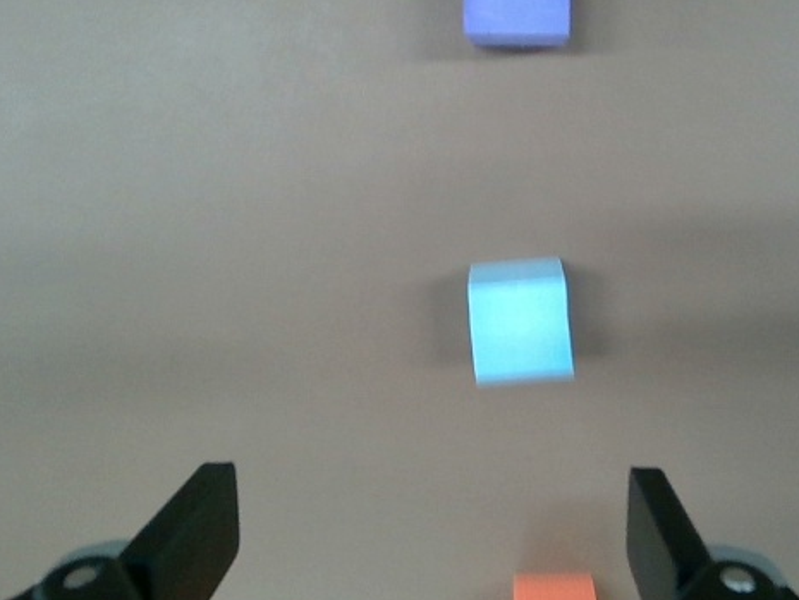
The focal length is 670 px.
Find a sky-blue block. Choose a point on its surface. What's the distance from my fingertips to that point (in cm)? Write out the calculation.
Where the fingertips would meet: pixel (440, 482), depth ≈ 16.4 cm
Sky-blue block: pixel (519, 322), depth ≈ 41.0 cm
Forward = object depth − fingertip depth = 41.0 − 16.4 = 24.6 cm
Right of the fingertips ≈ 3.3 cm
Down from the fingertips ≈ -0.9 cm
Distance = √(forward² + right² + down²) = √(24.6² + 3.3² + (-0.9)²) = 24.8 cm
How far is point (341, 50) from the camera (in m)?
0.442
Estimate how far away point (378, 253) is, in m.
0.466
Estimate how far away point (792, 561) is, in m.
0.491
